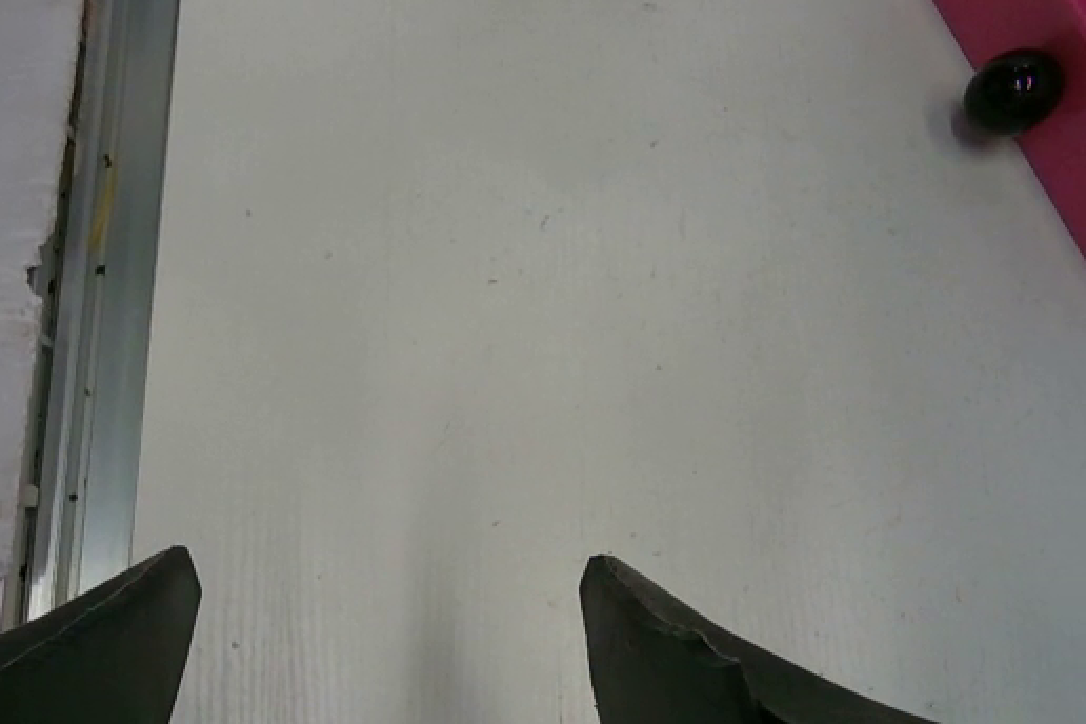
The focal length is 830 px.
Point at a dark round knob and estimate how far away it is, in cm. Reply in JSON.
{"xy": [1017, 87], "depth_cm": 29.7}
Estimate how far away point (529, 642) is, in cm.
28.9
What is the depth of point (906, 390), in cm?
30.5
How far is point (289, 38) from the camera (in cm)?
34.9
